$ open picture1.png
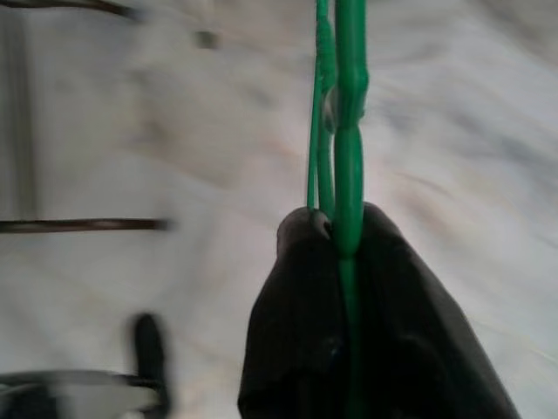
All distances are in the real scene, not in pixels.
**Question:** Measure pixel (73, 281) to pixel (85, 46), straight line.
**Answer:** 52.5 centimeters

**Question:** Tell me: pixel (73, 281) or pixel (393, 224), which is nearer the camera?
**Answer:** pixel (393, 224)

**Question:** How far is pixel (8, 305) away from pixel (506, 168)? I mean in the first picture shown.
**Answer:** 107.6 centimeters

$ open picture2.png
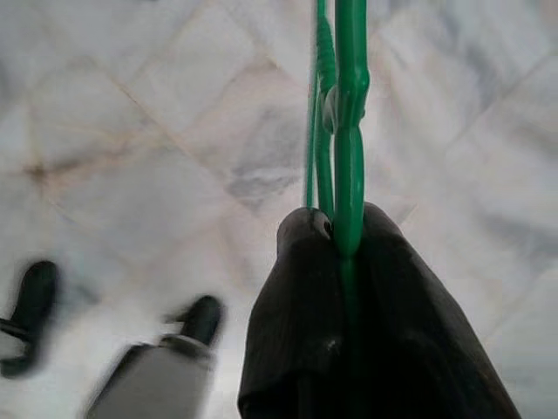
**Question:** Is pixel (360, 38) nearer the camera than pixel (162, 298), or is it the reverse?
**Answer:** pixel (360, 38)

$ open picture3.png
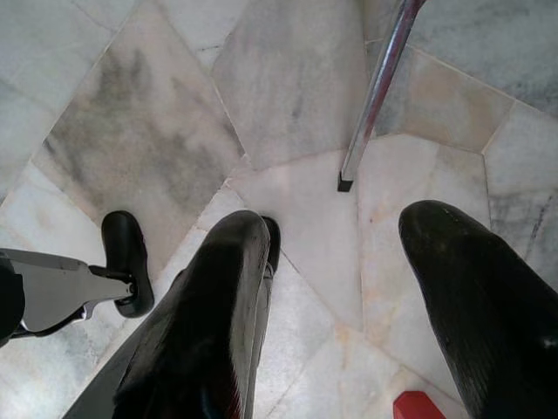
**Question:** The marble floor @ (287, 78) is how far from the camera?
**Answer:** 62.7 centimeters

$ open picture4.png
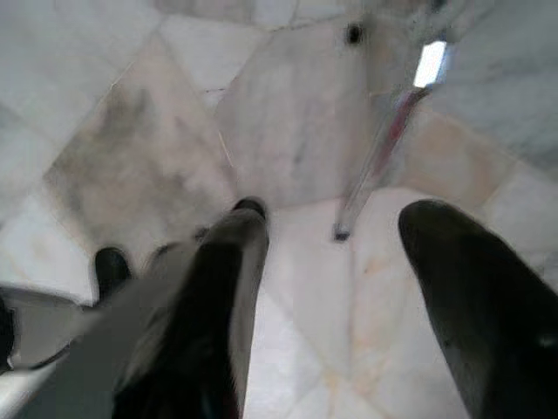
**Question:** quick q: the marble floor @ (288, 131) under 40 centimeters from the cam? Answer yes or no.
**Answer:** no

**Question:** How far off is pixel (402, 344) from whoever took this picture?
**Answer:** 65.4 centimeters

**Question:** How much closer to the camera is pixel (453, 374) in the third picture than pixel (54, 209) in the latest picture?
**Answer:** 56.1 centimeters

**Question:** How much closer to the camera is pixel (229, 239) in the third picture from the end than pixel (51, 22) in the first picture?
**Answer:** 14.8 centimeters

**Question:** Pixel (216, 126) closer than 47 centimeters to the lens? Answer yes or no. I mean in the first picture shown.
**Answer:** no

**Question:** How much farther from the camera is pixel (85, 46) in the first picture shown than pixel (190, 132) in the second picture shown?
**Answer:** 12.2 centimeters

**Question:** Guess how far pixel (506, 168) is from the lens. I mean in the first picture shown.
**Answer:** 69.7 centimeters

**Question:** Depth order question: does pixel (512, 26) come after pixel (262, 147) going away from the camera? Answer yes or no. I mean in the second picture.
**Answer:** yes

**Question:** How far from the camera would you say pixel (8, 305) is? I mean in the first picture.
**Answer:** 75.6 centimeters

